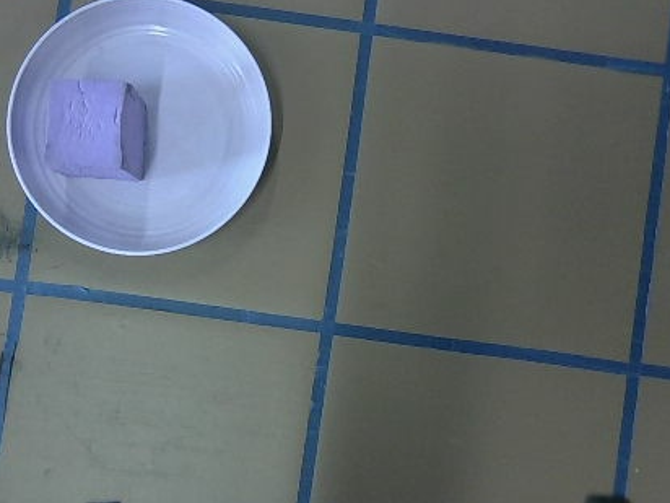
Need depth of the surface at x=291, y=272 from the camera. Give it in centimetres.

58.7 cm

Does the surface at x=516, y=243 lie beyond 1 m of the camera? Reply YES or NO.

NO

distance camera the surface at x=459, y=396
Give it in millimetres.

591 mm

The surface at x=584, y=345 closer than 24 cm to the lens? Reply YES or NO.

NO

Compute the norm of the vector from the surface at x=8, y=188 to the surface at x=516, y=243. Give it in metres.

0.400 m

